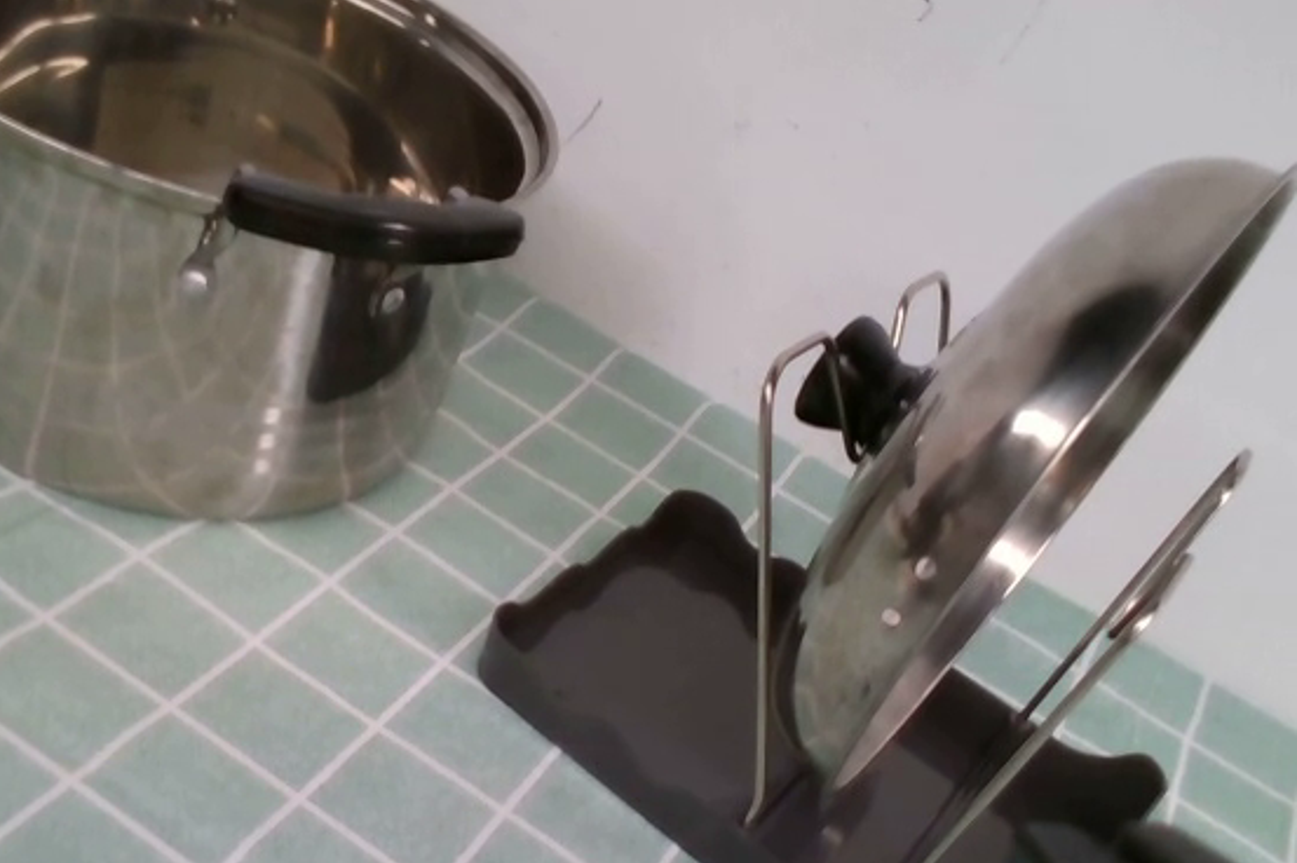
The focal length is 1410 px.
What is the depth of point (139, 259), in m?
0.39
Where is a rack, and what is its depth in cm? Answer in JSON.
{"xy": [618, 657], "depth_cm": 49.7}
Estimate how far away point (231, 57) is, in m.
0.57
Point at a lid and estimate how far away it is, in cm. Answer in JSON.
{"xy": [993, 493], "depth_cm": 33.5}
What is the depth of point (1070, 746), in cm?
53.6
